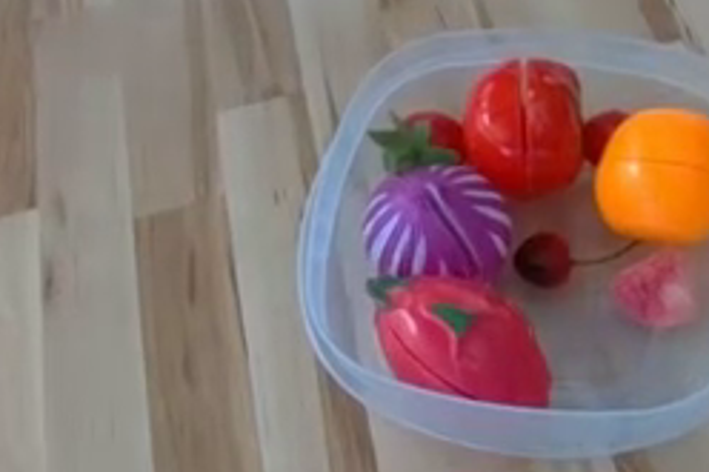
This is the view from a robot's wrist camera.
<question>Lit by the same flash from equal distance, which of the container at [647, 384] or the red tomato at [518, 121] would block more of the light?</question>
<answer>The container.</answer>
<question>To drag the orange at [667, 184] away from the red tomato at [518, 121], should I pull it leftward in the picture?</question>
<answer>No.</answer>
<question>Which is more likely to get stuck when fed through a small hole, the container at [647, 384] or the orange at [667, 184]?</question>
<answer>The container.</answer>
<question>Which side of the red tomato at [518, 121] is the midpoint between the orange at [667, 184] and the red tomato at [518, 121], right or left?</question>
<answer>Right.</answer>
